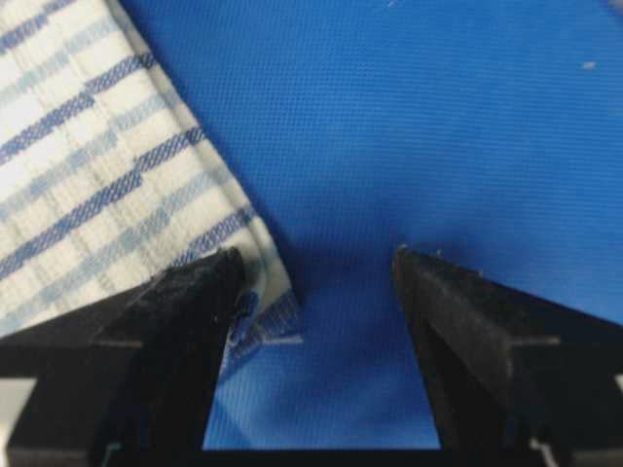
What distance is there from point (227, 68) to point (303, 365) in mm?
88

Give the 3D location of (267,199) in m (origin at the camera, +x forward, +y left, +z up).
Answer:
(0.181, 0.011, 0.012)

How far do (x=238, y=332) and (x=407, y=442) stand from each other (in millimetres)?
55

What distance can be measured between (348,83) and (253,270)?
6.2cm

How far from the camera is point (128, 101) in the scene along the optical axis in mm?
177

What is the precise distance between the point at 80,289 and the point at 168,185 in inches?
1.45

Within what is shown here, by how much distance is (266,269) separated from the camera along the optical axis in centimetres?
17.4

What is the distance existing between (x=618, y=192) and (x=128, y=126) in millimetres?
140

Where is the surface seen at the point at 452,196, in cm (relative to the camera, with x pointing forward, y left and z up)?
(18.3, -4.2, 1.4)

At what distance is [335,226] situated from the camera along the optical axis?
181mm

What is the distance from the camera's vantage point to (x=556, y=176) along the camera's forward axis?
0.183 m

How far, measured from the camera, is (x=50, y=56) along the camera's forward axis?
18.0 centimetres

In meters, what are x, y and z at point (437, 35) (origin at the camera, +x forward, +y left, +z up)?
(0.186, -0.038, 0.061)

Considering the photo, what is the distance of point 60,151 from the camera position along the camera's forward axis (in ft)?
0.577

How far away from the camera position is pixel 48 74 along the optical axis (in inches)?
7.05

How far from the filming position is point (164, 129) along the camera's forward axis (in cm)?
17.6

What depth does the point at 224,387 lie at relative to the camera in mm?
174

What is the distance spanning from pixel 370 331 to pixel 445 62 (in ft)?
0.266
